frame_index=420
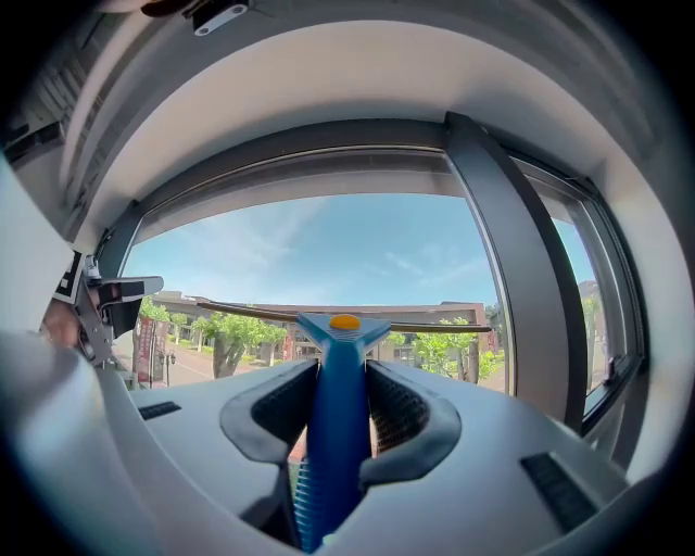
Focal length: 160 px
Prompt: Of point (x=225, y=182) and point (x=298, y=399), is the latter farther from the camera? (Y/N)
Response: N

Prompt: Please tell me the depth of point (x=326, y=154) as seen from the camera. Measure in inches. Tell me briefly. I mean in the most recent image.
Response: The camera is 18.3 inches from point (x=326, y=154).

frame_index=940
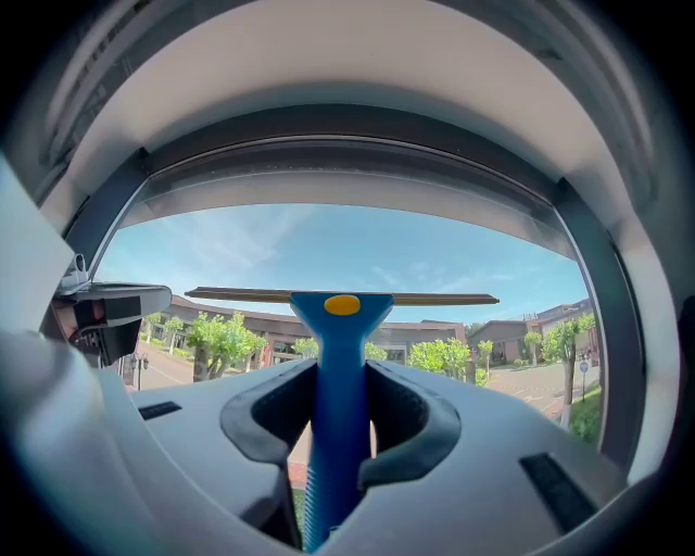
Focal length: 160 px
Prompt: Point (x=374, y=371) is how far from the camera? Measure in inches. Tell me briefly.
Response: Around 3.4 inches.

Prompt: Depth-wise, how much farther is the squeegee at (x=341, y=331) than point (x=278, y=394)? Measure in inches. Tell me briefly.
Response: I'd say 1.7 inches.

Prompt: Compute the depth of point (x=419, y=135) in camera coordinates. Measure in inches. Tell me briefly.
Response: 12.5 inches.

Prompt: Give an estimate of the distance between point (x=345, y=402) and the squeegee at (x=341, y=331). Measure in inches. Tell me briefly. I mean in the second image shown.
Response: Roughly 1.6 inches in a straight line.

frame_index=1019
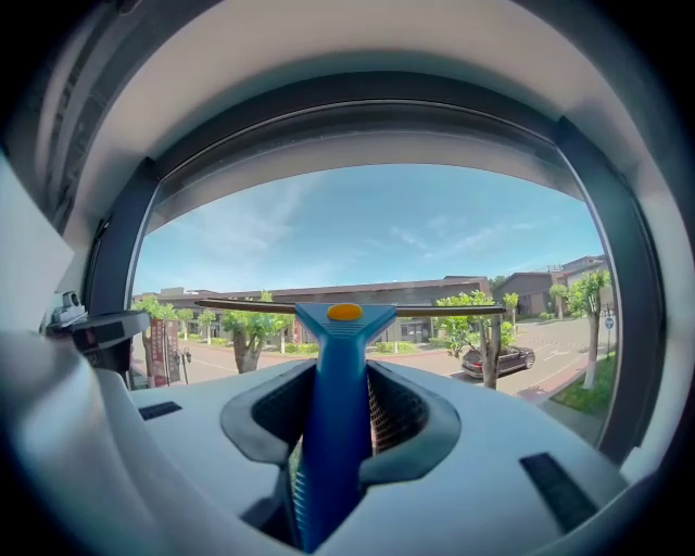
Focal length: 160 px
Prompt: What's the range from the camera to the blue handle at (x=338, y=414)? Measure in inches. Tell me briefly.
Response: Roughly 2.8 inches from the viewpoint.

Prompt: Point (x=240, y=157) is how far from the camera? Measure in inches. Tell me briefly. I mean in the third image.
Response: I'd estimate 18.4 inches.

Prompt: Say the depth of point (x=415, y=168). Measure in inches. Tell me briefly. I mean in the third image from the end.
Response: It's 19.6 inches away.

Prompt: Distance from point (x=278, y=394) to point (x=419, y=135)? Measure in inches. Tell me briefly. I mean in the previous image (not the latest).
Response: Around 21.5 inches.

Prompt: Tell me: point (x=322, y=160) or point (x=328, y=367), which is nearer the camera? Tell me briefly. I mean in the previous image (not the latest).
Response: Point (x=328, y=367) is closer to the camera.

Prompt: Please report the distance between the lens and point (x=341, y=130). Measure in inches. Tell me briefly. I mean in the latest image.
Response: Point (x=341, y=130) sits about 16.6 inches away.

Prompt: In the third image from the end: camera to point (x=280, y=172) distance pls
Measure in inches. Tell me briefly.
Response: The depth is 21.0 inches.

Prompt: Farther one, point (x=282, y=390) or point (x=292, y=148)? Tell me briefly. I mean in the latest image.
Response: That's point (x=292, y=148).

